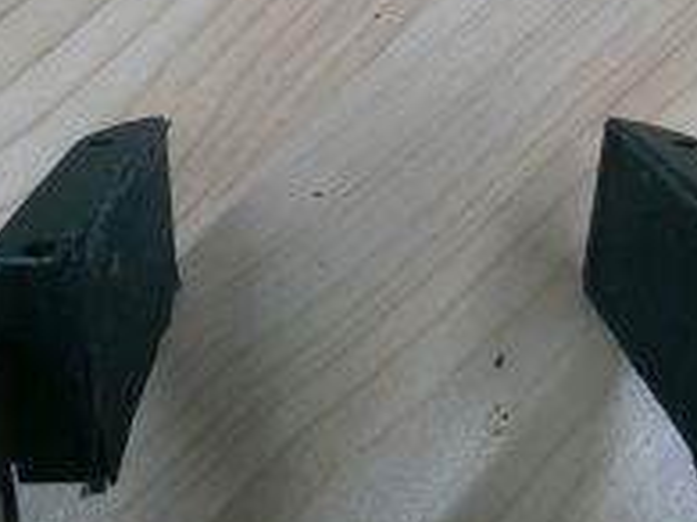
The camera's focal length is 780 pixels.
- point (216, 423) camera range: 99 millimeters.
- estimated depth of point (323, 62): 119 millimeters.
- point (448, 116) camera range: 117 millimeters.
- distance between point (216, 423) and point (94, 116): 50 millimeters.
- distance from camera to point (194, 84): 117 millimeters.
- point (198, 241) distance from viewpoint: 108 millimeters.
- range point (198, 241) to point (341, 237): 20 millimeters.
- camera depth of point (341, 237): 109 millimeters.
